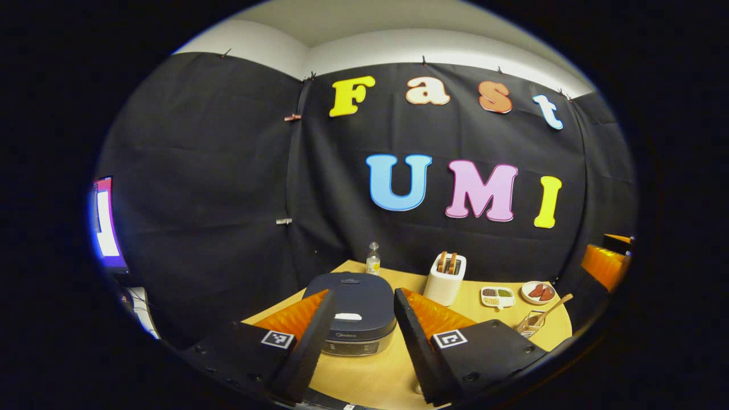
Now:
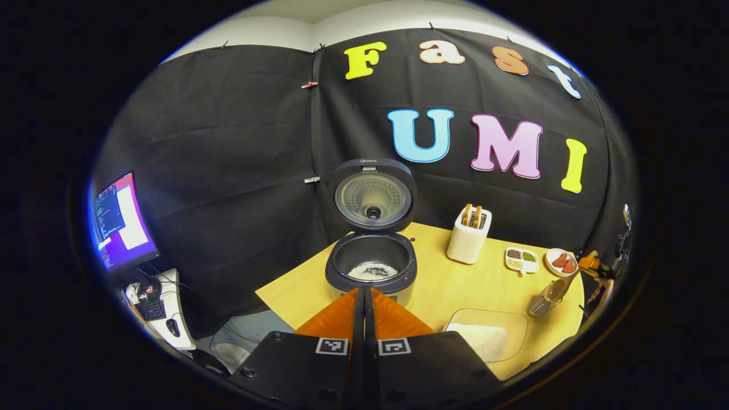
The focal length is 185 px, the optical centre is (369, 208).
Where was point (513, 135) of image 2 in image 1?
[488, 180]
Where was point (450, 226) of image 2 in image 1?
[425, 273]
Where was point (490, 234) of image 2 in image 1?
[465, 278]
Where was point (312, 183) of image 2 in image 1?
[284, 224]
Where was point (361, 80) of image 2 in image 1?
[344, 118]
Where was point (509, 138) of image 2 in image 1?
[484, 183]
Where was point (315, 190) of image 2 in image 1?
[286, 232]
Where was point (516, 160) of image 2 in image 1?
[490, 205]
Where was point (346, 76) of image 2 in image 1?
[330, 113]
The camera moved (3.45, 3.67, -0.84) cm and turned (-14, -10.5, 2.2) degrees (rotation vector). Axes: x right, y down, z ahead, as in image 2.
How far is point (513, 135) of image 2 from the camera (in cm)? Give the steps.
In image 1: (488, 180)
Lens distortion: too large to triangulate
Depth ≈ 55.4 cm
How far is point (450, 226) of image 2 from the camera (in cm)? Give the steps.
In image 1: (425, 273)
Lens distortion: too large to triangulate
Depth ≈ 90.1 cm
